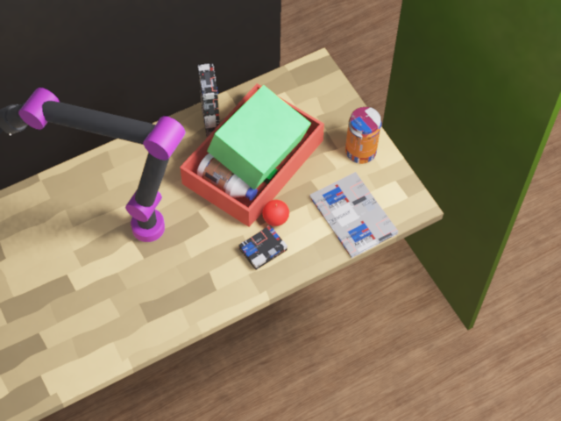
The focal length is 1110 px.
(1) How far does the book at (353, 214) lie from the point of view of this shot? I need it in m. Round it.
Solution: 2.6 meters from the camera.
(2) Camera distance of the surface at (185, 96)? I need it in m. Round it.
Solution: Somewhere near 3.2 meters.
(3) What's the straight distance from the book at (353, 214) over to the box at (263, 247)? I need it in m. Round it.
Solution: Roughly 0.2 meters.
